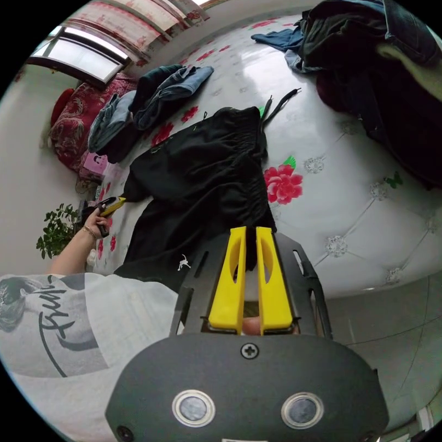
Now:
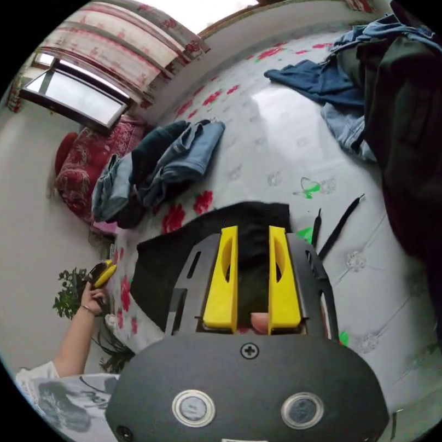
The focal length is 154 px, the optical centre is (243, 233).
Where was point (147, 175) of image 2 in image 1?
[146, 100]
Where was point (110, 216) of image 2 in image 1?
[104, 144]
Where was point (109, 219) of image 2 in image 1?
[102, 149]
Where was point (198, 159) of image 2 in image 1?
[191, 83]
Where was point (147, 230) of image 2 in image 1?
[137, 151]
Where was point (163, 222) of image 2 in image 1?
[153, 139]
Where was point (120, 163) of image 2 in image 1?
[120, 99]
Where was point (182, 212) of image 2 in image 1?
[171, 126]
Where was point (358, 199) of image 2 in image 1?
[298, 90]
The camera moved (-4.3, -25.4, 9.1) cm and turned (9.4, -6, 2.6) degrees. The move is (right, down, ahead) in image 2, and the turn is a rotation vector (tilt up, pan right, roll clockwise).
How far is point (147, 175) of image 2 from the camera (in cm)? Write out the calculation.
In image 1: (146, 100)
Lens distortion: too large to triangulate
Estimated depth ≈ 44.3 cm
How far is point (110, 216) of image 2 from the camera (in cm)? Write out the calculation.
In image 1: (104, 144)
Lens distortion: too large to triangulate
Estimated depth ≈ 57.5 cm
